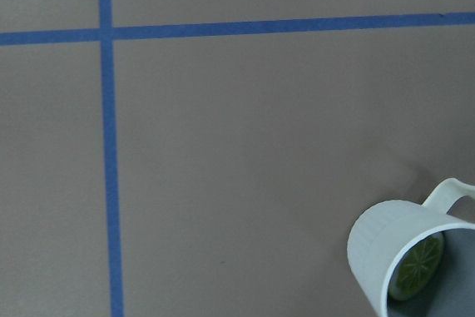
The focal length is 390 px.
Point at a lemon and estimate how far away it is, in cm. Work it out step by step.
Location: (418, 264)
Opposite edges: (397, 300), (437, 235)
Apparent size = √((437 - 397)² + (300 - 235)²) = 76 px
Actual size ≈ 5.6 cm
Distance = focal length × actual size / apparent size = 390 × 5.6 / 76 = 28.7 cm
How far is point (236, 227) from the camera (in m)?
0.30
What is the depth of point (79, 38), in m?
0.30
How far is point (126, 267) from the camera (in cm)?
29.8
